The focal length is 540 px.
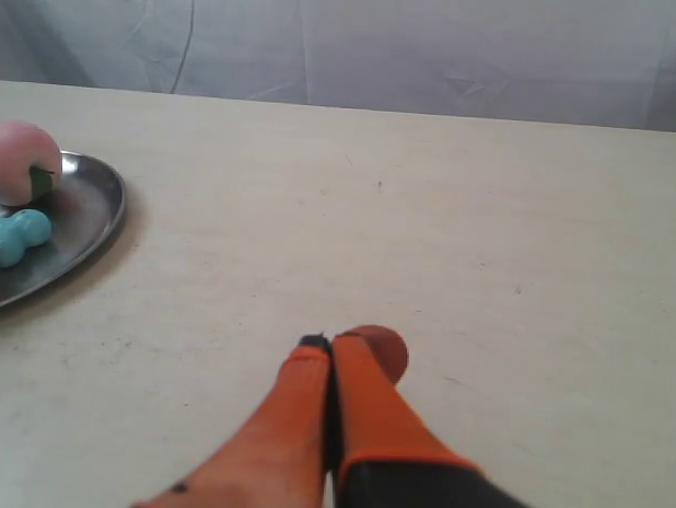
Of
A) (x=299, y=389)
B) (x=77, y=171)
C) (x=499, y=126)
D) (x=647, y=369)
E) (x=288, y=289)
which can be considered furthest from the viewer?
(x=499, y=126)

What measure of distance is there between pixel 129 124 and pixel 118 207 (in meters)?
0.215

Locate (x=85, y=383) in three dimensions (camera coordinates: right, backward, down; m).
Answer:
(-0.160, -0.348, 0.082)

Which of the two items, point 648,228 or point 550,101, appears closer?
point 648,228

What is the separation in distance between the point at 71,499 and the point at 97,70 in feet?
2.593

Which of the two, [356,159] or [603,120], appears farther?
[603,120]

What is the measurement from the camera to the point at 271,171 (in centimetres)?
55.8

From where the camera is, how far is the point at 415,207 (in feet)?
1.645

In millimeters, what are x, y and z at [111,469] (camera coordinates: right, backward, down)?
(-124, -303, 117)

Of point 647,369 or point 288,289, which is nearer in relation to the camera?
point 647,369

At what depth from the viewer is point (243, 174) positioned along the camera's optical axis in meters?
0.555

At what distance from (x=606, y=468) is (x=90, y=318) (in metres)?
0.345

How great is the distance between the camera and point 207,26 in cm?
78.9

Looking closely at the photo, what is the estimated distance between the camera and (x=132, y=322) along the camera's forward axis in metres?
0.390

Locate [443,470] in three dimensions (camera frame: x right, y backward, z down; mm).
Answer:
(13, -70, 27)

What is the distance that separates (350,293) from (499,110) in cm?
46.9

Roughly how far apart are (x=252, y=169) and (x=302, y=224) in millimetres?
118

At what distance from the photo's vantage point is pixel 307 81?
80.5 centimetres

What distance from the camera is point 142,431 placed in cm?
32.1

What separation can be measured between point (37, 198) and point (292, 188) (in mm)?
242

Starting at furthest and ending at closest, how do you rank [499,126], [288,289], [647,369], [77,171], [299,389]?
[499,126]
[77,171]
[288,289]
[647,369]
[299,389]

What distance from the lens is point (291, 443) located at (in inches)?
2.98

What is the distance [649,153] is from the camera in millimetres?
578
